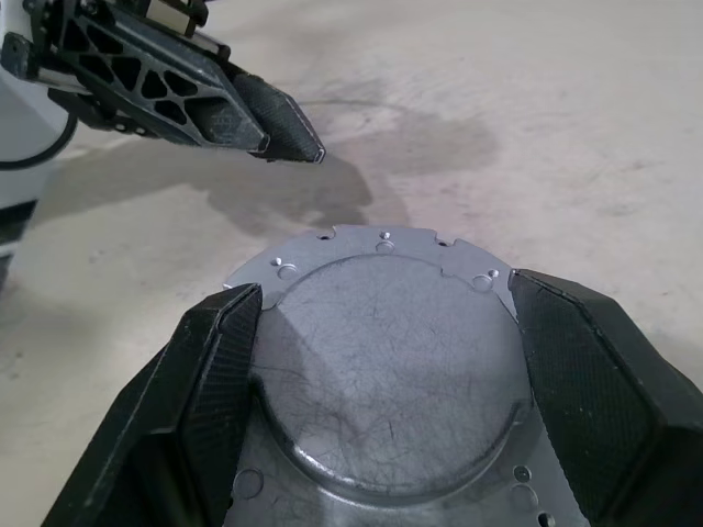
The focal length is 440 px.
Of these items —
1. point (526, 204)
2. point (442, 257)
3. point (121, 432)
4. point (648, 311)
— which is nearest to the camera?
point (121, 432)

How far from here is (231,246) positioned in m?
0.199

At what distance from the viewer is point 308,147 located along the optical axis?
0.138 m

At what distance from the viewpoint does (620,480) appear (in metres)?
0.060

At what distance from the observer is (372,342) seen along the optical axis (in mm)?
93

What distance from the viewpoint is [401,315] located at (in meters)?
0.097

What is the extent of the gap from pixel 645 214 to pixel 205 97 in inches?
6.95

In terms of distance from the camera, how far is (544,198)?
0.637 feet

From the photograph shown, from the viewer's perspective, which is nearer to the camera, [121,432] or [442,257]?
[121,432]

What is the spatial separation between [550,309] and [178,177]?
0.217 m

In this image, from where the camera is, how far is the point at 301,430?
8.1 cm

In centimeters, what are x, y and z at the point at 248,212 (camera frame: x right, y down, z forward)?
(-4.8, -2.5, 21.4)

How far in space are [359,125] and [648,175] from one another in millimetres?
149

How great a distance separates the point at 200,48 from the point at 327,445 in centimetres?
12.4

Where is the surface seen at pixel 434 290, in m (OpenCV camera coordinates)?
(0.021, 0.006, 0.102)

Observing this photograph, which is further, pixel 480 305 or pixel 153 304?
pixel 153 304

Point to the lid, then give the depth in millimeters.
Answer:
[385,361], 90 millimeters

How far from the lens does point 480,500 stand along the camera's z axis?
0.075 metres
